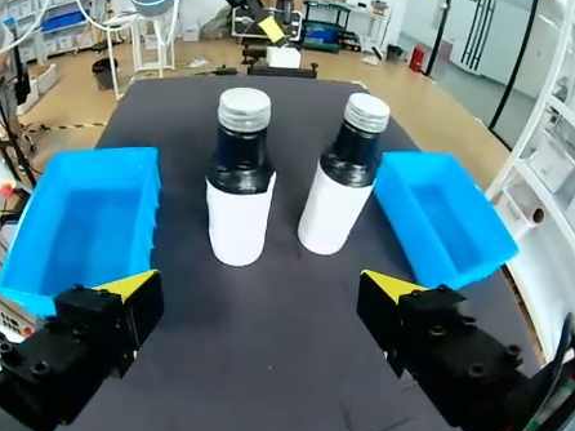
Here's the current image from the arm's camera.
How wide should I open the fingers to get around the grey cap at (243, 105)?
1.5in

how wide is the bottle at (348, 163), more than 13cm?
No

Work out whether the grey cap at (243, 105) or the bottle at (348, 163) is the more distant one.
The bottle

